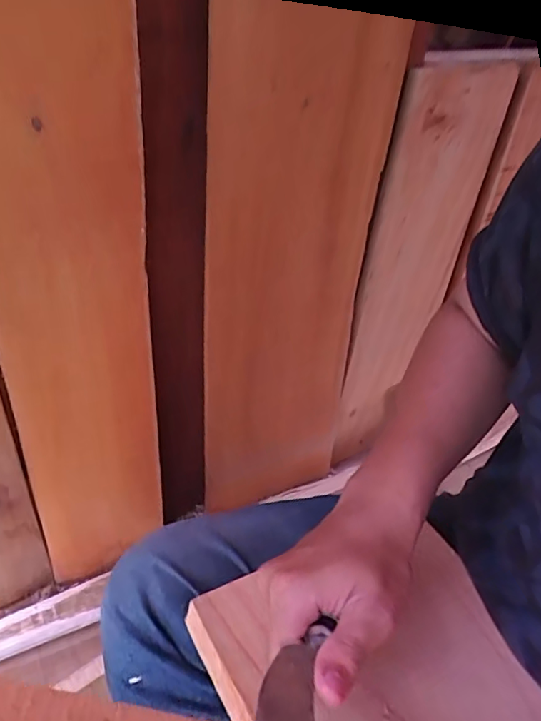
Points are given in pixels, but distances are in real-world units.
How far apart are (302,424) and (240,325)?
178mm

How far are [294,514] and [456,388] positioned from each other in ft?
0.557

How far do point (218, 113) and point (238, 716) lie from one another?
15.13 inches

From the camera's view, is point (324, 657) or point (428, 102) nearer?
point (324, 657)

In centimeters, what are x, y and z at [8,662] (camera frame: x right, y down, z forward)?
(-24.8, 28.6, 52.3)

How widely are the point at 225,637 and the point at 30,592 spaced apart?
1.104 feet

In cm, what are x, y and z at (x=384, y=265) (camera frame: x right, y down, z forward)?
(11.7, -9.8, 56.8)

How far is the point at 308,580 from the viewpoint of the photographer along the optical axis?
0.276 metres

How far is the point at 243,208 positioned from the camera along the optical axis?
44.3 cm

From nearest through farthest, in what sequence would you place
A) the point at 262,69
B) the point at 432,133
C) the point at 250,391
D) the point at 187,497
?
the point at 262,69, the point at 432,133, the point at 250,391, the point at 187,497

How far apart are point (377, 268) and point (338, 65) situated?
7.99 inches

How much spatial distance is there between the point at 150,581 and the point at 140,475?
6.49 inches

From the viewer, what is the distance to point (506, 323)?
0.359 meters

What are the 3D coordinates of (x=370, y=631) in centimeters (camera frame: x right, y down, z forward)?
(4.7, 12.7, 25.8)

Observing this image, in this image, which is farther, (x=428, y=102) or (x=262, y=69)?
(x=428, y=102)

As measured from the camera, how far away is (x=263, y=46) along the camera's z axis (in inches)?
15.04

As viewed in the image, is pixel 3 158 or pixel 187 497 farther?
pixel 187 497

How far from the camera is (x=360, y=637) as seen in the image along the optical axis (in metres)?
0.255

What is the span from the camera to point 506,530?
393 millimetres

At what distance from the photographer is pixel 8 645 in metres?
0.514

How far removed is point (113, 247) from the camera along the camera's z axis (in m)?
0.407

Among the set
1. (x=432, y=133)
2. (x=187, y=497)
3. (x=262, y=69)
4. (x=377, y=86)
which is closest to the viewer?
(x=262, y=69)

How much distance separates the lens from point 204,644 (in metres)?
0.342
